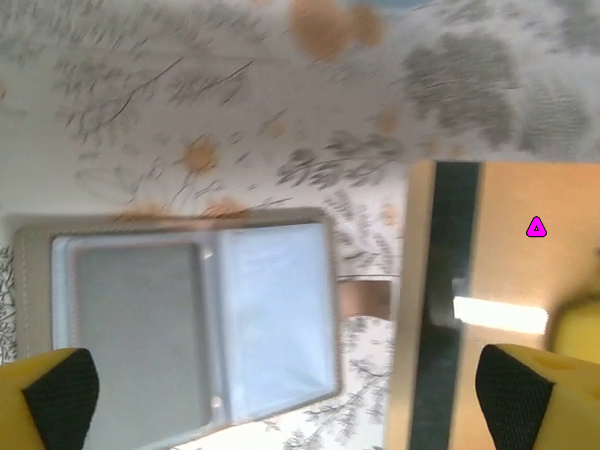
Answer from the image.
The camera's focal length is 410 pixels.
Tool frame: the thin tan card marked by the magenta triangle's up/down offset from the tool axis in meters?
Up by 0.025m.
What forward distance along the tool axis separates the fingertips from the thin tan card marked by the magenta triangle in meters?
0.022m.
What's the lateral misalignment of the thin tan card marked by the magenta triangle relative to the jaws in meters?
Right by 0.064m.
